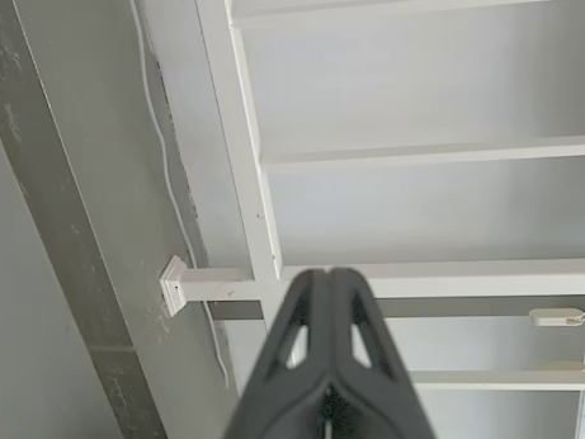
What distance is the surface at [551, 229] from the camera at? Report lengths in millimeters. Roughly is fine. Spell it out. One thousand one hundred twelve millimetres
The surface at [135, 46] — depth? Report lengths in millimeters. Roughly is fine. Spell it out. Nine hundred forty-five millimetres
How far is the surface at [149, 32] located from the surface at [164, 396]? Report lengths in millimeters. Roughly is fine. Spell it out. Five hundred eighty-six millimetres
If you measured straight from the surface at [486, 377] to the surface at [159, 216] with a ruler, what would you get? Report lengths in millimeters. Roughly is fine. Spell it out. Five hundred ninety-two millimetres
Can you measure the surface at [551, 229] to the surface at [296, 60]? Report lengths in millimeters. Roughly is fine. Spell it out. Five hundred forty-four millimetres
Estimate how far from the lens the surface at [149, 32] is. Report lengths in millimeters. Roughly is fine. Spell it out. One thousand thirty-three millimetres
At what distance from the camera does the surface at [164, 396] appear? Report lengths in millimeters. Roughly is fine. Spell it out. Nine hundred fifty-three millimetres
